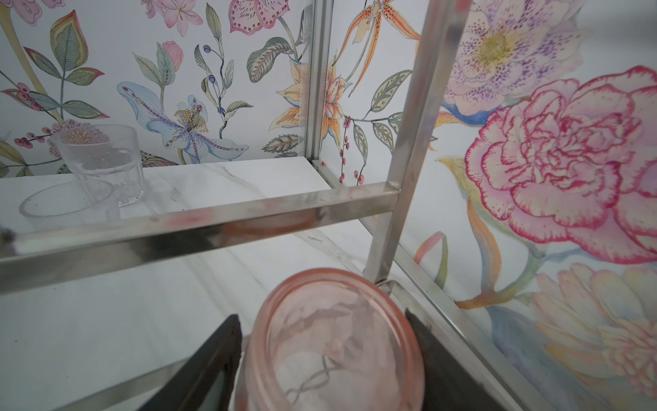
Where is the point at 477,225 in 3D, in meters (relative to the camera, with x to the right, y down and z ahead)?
(0.170, 0.031, 0.248)

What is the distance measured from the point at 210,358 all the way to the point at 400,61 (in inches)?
14.41

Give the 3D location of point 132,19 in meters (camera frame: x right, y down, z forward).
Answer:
(-0.307, -0.269, 0.377)

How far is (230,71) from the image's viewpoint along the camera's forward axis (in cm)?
46.3

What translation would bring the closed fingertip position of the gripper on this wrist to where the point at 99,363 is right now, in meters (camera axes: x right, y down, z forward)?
(-0.165, 0.069, 0.080)

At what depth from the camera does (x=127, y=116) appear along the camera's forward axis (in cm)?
43.3

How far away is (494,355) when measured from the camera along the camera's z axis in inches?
9.00

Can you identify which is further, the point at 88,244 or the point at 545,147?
the point at 545,147

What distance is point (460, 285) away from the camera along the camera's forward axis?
0.269 meters

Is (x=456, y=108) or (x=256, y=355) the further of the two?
(x=456, y=108)

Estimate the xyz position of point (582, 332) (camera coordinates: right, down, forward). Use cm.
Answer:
(20.7, 10.2, 18.2)

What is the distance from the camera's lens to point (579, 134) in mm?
175

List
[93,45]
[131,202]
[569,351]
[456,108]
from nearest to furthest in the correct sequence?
[569,351] → [456,108] → [131,202] → [93,45]

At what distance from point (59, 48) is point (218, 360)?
1.781 ft

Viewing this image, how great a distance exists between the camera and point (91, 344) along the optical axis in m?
0.184

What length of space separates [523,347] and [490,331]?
0.093 ft

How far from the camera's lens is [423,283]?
289 millimetres

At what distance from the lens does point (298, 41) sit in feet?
1.584

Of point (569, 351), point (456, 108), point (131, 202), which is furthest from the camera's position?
point (131, 202)

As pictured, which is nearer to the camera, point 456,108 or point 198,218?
point 198,218

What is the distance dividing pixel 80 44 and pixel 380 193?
0.534 metres

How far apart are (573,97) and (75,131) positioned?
0.585m

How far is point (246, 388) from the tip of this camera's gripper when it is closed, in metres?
0.033

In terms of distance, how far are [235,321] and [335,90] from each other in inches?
18.70

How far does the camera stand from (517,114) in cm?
20.8

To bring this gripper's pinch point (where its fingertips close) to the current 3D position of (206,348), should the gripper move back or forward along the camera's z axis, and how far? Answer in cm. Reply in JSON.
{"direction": "back", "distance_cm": 2.1}

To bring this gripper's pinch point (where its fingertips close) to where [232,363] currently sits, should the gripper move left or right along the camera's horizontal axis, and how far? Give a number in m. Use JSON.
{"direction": "left", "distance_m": 0.031}
